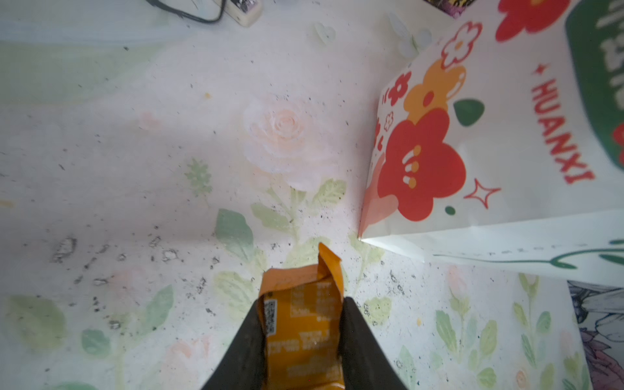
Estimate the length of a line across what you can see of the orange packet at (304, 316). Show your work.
Actual size ≈ 3.0 cm
Edges: (260, 316), (340, 316)
Apparent size = 340 - 260 = 80 px
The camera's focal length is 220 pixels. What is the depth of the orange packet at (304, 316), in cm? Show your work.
Distance from the camera = focal length × actual size / apparent size = 220 × 3.0 / 80 = 8.2 cm
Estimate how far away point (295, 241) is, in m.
0.232
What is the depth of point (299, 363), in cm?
7.9
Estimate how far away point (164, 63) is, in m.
0.222
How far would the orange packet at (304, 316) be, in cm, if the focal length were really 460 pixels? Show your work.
Distance from the camera = focal length × actual size / apparent size = 460 × 3.0 / 80 = 17.2 cm
